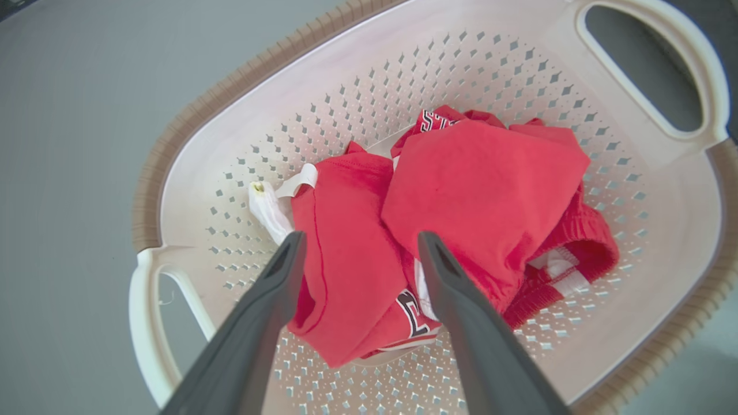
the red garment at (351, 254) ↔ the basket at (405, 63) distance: 16.6 centimeters.
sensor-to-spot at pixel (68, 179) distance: 33.1 centimeters.
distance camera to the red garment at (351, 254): 18.7 centimeters.
